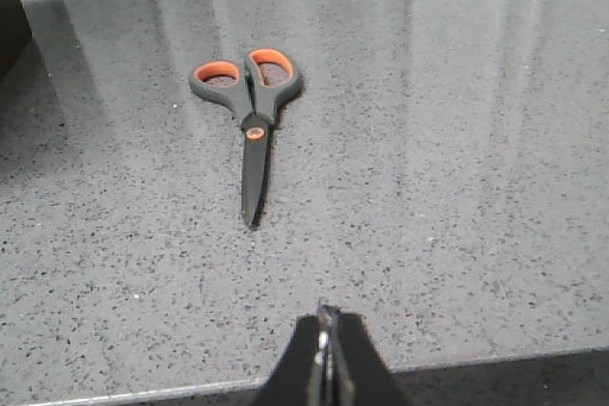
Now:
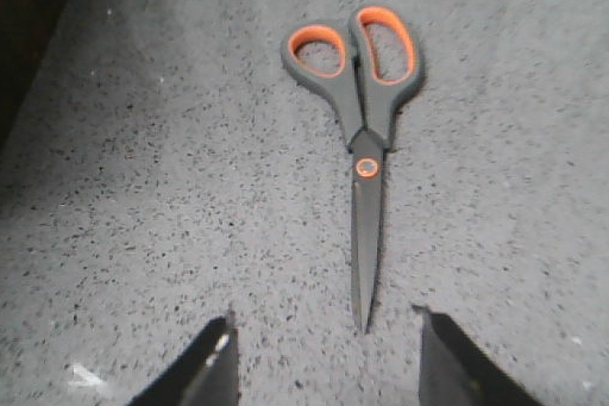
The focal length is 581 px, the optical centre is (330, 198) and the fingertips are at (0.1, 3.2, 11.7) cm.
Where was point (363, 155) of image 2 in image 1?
[253, 126]
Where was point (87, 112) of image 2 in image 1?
[25, 131]
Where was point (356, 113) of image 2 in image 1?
[247, 105]
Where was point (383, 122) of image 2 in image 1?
[269, 107]
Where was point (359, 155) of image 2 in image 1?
[249, 126]
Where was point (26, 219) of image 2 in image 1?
out of view
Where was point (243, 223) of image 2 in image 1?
[153, 180]
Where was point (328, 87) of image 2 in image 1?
[225, 92]
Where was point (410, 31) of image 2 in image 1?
[292, 60]
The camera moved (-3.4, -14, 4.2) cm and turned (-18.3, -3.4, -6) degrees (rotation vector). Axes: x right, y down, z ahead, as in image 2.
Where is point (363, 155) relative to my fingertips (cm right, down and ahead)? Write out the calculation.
Match in image 1: (253, 126)
Lens distortion: small
Corrected for the turn = (253, 126) rotated by (18.3, 3.4, 6) degrees = (301, -83)
Shift in y = -83 - 155 = -238 px
Pixels from centre = -83 - 198 = -281 px
Depth = (focal length · move down - pixels from centre · move ahead) / shift = (581 · (-14) - (-281) · 4.2) / (-238) = (-8134 - (-1180.2)) / (-238) = -6953.8 / (-238) = 29.2 cm
Right of the camera = (x - centre x) · depth / focal length = (363 - 330) · 29.2 / 581 = 1.7 cm
Down from the camera = (y - centre y) · depth / focal length = (155 - 198) · 29.2 / 581 = -2.2 cm
From the fingertips = (right, down, depth) - fingertips = (1.7, -2.2, 29.2) - (0.1, 3.2, 11.7) = (1.6, -5.4, 17.5) cm
Between the fingers? no
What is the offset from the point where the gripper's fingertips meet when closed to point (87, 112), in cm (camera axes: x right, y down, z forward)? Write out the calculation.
Match in image 1: (25, 131)
Lens distortion: small
Corrected for the turn = (25, 131) rotated by (18.3, 3.4, 6) degrees = (59, -100)
Shift in y = -100 - 112 = -212 px
Pixels from centre = -100 - 198 = -298 px
Depth = (focal length · move down - pixels from centre · move ahead) / shift = (581 · (-14) - (-298) · 4.2) / (-212) = (-8134 - (-1251.6)) / (-212) = -6882.4 / (-212) = 32.5 cm
Right of the camera = (x - centre x) · depth / focal length = (87 - 330) · 32.5 / 581 = -13.6 cm
Down from the camera = (y - centre y) · depth / focal length = (112 - 198) · 32.5 / 581 = -4.8 cm
From the fingertips = (right, down, depth) - fingertips = (-13.6, -4.8, 32.5) - (0.1, 3.2, 11.7) = (-13.7, -8.0, 20.8) cm
Between the fingers? no
